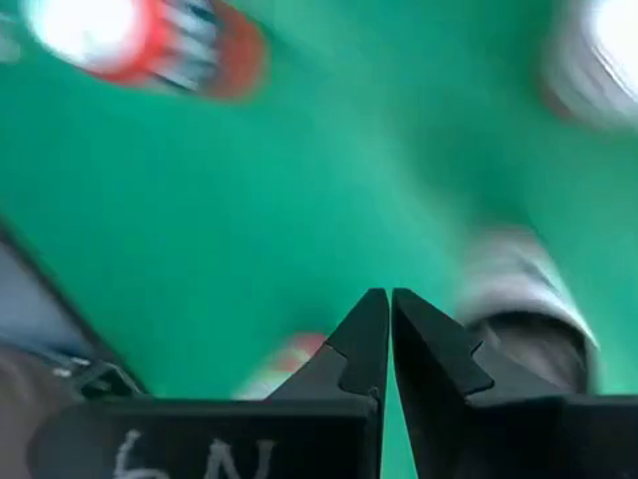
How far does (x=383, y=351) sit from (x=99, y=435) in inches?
1.83

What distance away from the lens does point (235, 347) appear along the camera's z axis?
382 millimetres

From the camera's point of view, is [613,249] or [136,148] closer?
[613,249]

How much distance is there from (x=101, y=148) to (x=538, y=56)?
347mm

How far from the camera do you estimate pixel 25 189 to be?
1.388 feet

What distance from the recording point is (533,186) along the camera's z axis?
0.271 metres

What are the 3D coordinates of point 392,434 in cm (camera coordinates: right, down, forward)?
(6.0, 15.8, 34.6)

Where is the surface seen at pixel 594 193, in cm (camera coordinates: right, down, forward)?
(17.5, -2.9, 25.9)

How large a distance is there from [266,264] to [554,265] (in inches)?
8.40

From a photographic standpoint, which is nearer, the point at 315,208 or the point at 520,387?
the point at 520,387

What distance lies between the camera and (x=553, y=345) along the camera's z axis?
0.143 metres

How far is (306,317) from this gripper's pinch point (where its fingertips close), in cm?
24.9

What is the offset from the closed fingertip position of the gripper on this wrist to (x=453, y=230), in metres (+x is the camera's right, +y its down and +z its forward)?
(0.075, -0.024, 0.187)

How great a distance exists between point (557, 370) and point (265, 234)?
0.244 metres

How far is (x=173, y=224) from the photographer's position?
374mm

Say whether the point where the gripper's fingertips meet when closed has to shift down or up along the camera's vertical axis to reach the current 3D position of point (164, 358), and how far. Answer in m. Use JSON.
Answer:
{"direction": "down", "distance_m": 0.093}

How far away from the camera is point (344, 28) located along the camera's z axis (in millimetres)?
289

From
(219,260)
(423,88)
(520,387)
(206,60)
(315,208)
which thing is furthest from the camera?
(219,260)

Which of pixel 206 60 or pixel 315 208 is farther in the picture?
pixel 315 208

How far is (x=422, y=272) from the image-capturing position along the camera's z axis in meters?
0.309

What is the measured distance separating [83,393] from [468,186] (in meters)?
0.357

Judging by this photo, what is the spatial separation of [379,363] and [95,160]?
389 millimetres

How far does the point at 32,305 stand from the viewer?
0.439 m

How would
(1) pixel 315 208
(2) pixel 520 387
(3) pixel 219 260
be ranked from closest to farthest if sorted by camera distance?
(2) pixel 520 387, (1) pixel 315 208, (3) pixel 219 260

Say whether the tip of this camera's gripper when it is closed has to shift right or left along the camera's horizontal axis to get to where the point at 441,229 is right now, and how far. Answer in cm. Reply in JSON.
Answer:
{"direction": "right", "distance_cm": 6.7}

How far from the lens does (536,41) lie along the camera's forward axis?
251 millimetres

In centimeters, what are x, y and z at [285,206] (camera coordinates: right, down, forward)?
(-2.5, -2.5, 33.4)
